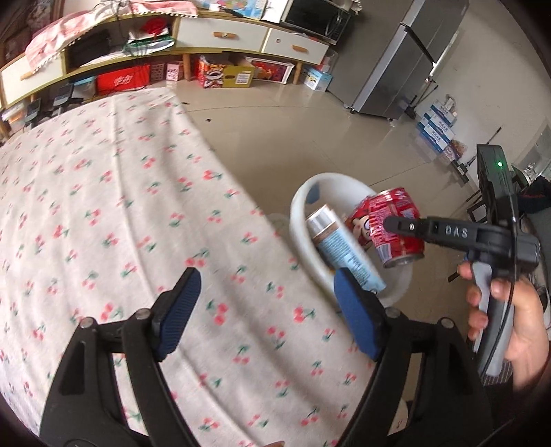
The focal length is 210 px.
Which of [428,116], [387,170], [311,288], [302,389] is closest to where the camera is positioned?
[302,389]

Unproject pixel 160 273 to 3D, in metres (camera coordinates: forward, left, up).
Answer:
(0.133, 0.075, -0.041)

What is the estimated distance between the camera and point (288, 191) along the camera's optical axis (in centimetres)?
67.0

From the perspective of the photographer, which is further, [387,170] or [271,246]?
[387,170]

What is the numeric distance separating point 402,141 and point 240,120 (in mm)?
1412

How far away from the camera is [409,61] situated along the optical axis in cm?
93.8

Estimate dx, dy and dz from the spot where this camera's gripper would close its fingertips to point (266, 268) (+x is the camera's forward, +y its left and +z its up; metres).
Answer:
(0.036, 0.000, -0.007)

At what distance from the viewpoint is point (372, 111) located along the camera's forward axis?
1.33m

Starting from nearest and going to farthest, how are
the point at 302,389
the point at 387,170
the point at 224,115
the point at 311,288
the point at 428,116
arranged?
the point at 302,389 → the point at 311,288 → the point at 224,115 → the point at 387,170 → the point at 428,116

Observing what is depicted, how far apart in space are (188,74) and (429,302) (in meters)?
1.55

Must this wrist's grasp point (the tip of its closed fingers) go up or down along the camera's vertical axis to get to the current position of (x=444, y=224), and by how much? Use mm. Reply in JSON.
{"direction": "up", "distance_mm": 29}

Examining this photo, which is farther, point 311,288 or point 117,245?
point 311,288

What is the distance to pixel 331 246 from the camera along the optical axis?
211 mm

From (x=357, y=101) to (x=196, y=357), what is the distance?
1.58 m

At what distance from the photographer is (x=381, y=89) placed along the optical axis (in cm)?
113.3

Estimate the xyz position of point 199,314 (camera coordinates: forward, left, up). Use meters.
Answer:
(0.127, 0.045, -0.066)

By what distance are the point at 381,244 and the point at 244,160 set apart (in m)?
0.56

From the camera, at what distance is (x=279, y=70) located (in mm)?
1120

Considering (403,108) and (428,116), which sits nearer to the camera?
(403,108)

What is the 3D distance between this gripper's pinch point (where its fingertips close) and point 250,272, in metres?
0.03

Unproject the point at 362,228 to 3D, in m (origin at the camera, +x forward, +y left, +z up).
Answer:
(0.253, -0.124, -0.016)

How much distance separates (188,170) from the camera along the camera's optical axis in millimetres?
195

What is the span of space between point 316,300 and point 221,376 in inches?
3.81

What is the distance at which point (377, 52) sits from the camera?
91.2 centimetres

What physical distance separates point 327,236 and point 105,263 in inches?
8.06

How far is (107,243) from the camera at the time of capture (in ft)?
0.42

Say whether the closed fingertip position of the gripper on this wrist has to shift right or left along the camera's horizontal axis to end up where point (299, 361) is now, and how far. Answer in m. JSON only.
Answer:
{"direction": "right", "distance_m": 0.025}
